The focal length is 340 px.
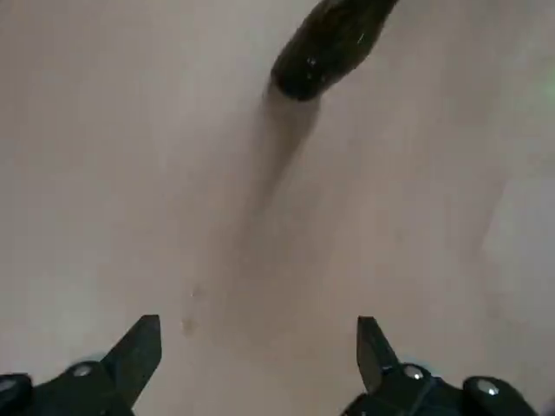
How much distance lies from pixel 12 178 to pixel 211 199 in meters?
0.234

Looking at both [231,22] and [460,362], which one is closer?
[231,22]

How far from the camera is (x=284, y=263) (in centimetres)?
50.3

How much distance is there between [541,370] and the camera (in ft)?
2.246

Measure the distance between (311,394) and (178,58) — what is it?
52.9 cm

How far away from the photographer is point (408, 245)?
0.577 meters

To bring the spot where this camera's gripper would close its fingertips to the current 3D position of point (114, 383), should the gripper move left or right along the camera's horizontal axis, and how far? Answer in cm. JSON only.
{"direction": "left", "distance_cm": 4.3}

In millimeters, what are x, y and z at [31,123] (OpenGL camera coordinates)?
(-297, 107, -400)

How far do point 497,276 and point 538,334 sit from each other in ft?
0.565

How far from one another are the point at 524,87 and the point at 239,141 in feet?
1.990

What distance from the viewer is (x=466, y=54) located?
0.628 metres

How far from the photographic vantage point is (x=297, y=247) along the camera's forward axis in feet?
1.673

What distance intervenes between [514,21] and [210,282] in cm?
77.0

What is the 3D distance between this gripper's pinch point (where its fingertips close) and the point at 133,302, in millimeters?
338

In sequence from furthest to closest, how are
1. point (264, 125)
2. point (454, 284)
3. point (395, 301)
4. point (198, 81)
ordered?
point (454, 284), point (395, 301), point (264, 125), point (198, 81)

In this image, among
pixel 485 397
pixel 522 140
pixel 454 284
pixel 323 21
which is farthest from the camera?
pixel 522 140

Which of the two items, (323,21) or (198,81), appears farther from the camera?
(198,81)

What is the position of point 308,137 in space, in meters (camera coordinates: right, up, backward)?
(0.045, 0.116, -0.519)

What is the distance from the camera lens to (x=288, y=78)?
1.545 ft

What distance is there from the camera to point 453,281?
611 mm

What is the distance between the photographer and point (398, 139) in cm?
57.4

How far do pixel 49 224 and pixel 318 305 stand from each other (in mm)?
381

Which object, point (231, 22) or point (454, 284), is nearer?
point (231, 22)

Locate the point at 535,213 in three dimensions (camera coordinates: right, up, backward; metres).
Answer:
(0.526, -0.002, -0.684)

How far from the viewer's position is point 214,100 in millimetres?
472

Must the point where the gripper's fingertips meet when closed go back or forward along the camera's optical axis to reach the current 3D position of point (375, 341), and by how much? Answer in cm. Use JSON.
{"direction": "back", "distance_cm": 4.1}

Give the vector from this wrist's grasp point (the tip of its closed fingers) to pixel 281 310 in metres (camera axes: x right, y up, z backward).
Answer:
(0.012, -0.095, -0.344)
